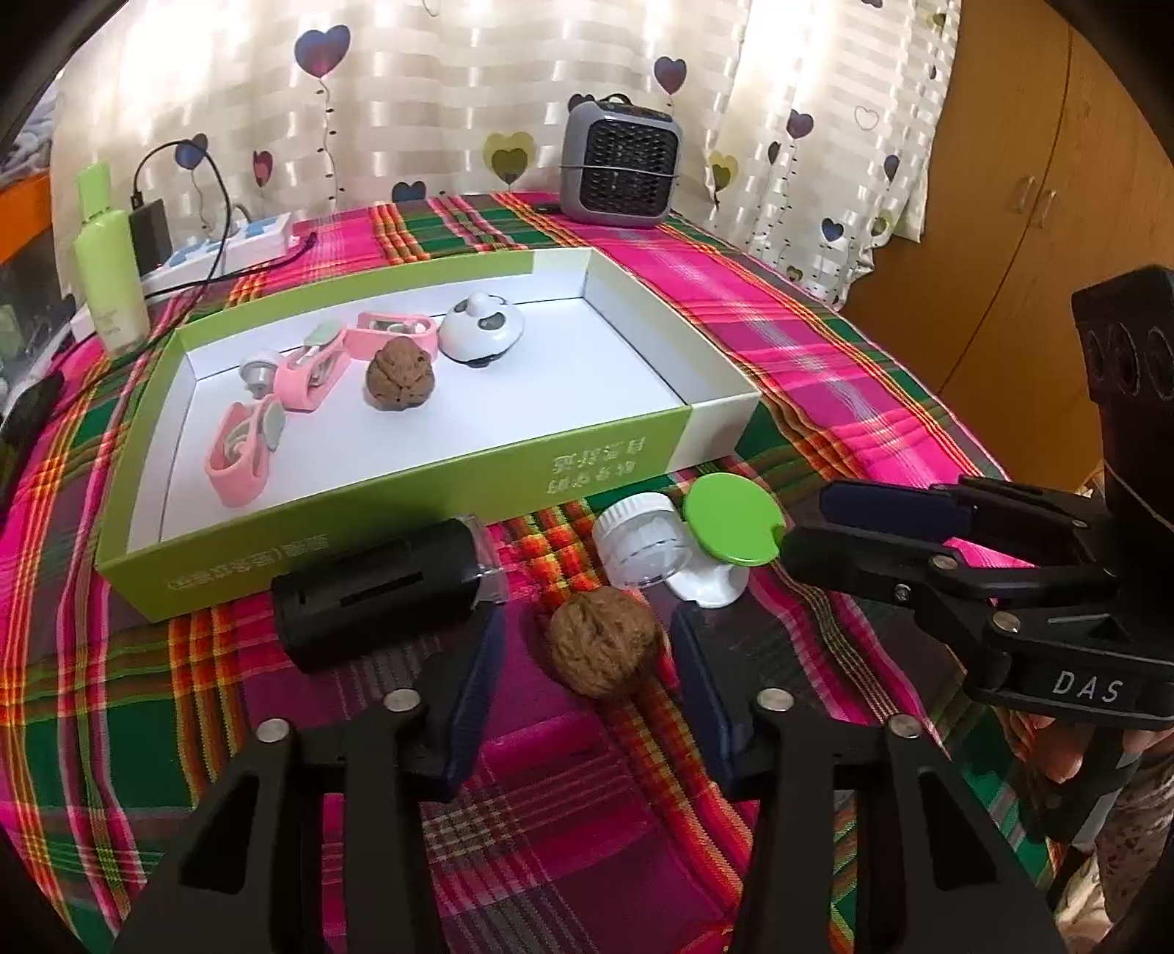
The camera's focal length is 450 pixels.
Query: For the wrinkled brown walnut, is its width over 2 cm? True or false?
Result: true
Query: Which is the more faraway one, the plaid tablecloth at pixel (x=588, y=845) or the white domed gadget?
Result: The white domed gadget is deeper.
Query: What distance is the shallow green-and-white cardboard box from the camera at? (in cm)
Result: Looks like 12.1 cm.
